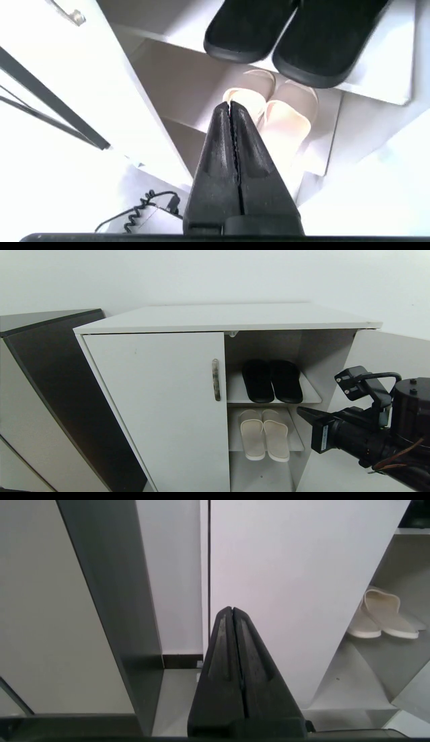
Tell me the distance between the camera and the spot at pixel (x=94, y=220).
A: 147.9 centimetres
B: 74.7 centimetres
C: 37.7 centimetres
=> B: 74.7 centimetres
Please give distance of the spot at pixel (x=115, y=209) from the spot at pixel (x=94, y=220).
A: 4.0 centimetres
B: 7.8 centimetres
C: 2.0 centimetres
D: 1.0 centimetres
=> B: 7.8 centimetres
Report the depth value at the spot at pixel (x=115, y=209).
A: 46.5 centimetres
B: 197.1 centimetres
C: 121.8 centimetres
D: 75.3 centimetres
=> D: 75.3 centimetres
